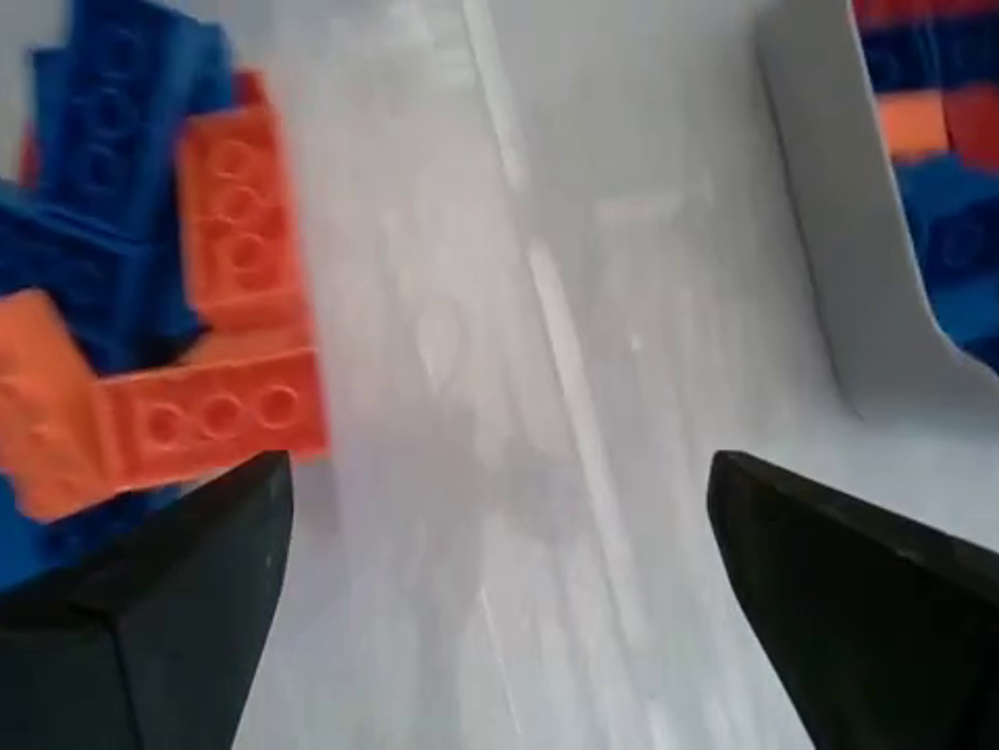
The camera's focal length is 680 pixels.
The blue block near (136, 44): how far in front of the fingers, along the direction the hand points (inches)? Roughly 4 inches.
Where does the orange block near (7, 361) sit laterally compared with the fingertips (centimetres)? Maybe 13 centimetres left.
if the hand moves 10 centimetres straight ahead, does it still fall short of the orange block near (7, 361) nope
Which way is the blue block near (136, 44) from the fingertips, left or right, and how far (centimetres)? It comes to 9 centimetres left.
